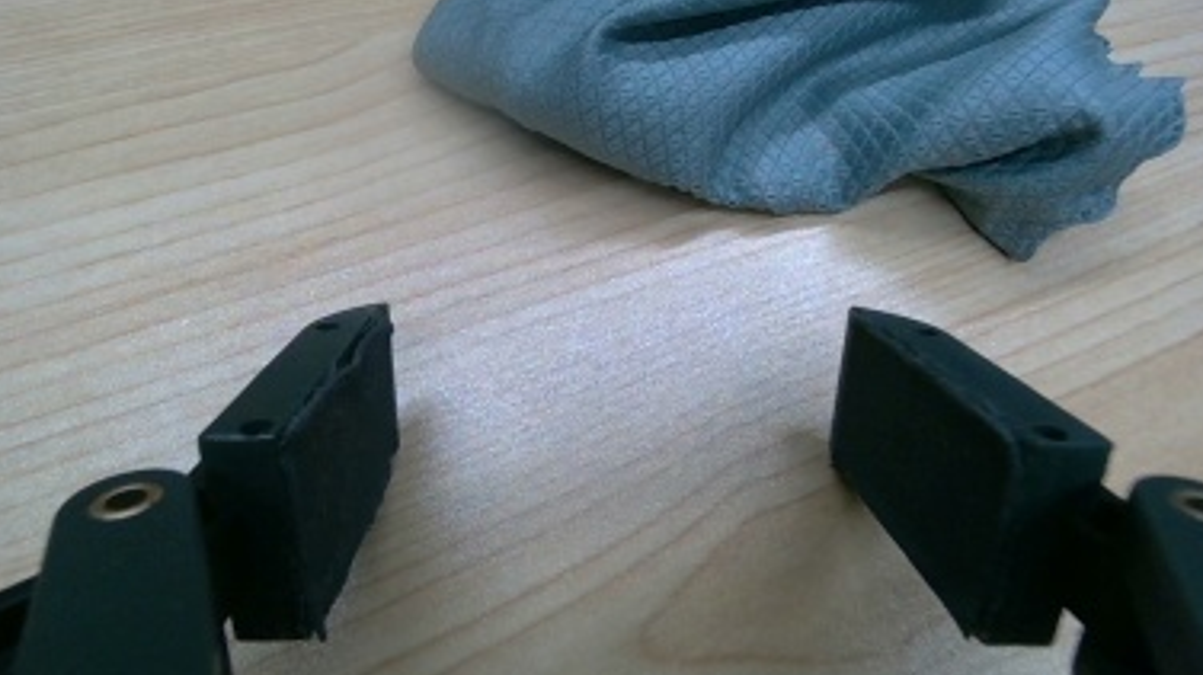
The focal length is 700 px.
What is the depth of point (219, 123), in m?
0.14
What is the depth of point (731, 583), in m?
0.10
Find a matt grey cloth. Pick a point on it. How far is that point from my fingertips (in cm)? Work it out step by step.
Where the fingertips would meet: pixel (609, 360), depth: about 11.4 cm
Matt grey cloth: pixel (779, 65), depth: about 11.9 cm
Forward = object depth - fingertip depth = 11.9 - 11.4 = 0.5 cm
Right of the fingertips: about 3.0 cm
Down from the fingertips: about -5.0 cm
Distance = sqrt(forward^2 + right^2 + down^2) = sqrt(0.5^2 + 3.0^2 + (-5.0)^2) = 5.9 cm
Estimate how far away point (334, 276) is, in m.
0.12
